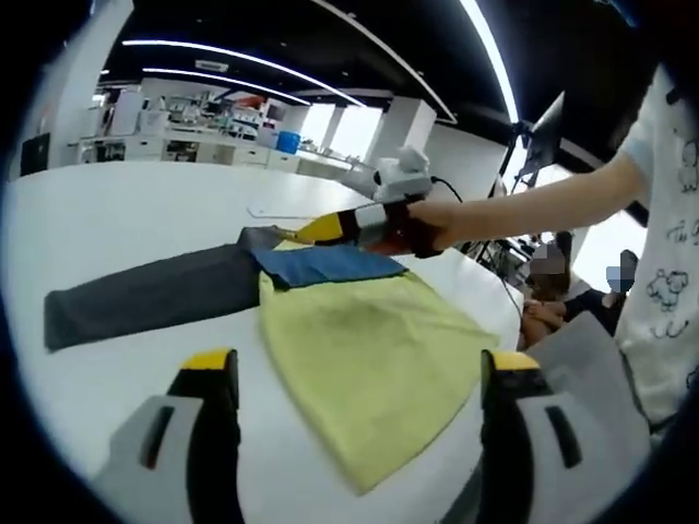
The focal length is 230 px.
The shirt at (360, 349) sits 26 cm from the camera.
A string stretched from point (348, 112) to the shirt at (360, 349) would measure 670 cm.
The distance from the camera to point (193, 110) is 353 cm.
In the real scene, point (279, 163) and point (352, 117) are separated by 426 cm, point to point.
